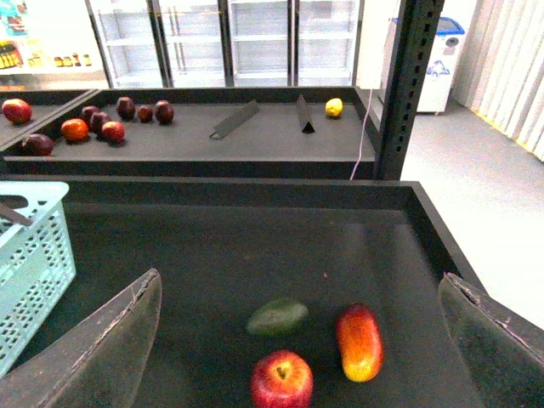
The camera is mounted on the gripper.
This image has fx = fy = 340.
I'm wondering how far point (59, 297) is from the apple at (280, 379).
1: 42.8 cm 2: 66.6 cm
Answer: 1: 42.8 cm
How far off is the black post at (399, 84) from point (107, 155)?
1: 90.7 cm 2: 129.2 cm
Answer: 1: 90.7 cm
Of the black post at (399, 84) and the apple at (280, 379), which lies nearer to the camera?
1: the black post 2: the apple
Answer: 2: the apple
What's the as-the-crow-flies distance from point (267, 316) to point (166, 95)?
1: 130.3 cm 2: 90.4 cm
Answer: 1: 130.3 cm
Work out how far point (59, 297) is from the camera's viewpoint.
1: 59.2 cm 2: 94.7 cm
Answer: 1: 59.2 cm
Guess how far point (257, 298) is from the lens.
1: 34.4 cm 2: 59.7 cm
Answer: 2: 59.7 cm
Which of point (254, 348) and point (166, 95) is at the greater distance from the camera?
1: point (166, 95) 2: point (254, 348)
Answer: 1: point (166, 95)
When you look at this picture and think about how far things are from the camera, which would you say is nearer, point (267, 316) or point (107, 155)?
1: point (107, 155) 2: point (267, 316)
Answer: 2: point (267, 316)
